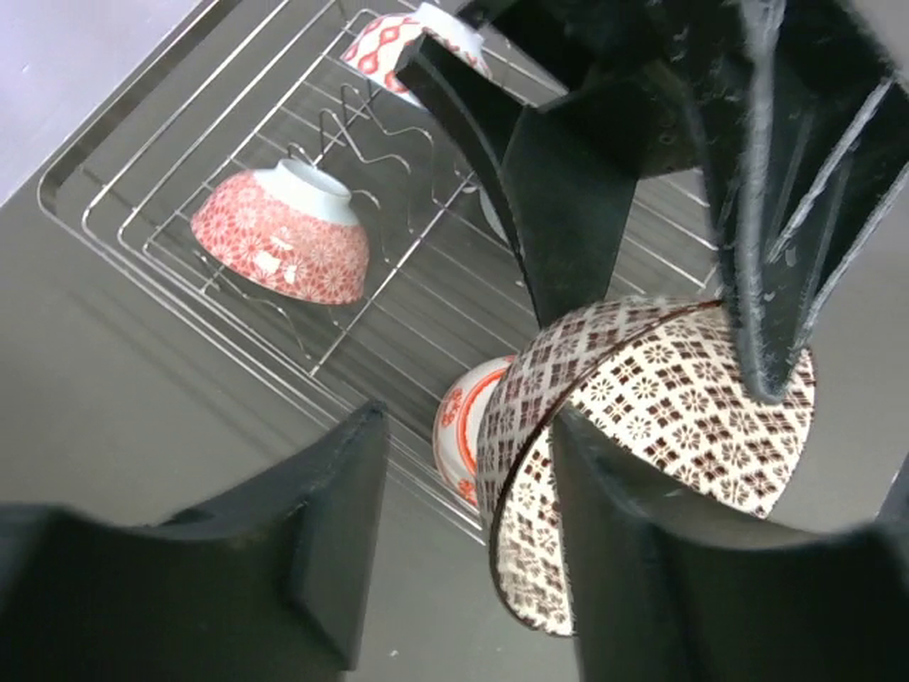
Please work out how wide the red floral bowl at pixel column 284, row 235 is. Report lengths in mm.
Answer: 101 mm
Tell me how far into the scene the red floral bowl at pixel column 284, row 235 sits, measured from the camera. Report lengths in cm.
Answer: 31.8 cm
